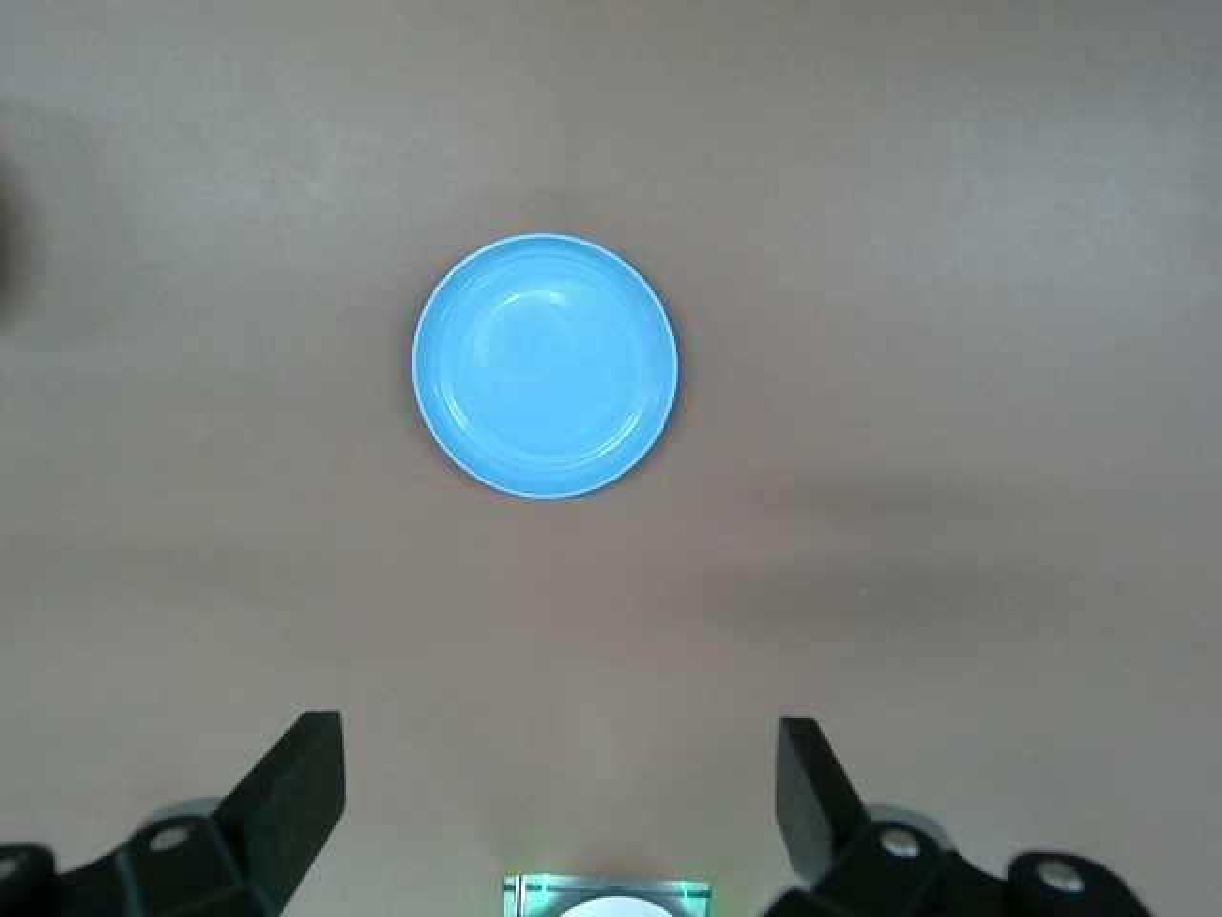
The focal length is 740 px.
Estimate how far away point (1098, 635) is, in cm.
63.0
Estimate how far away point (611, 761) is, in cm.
64.1
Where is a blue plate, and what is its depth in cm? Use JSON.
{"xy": [545, 362], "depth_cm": 57.4}
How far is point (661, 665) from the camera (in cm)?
62.6
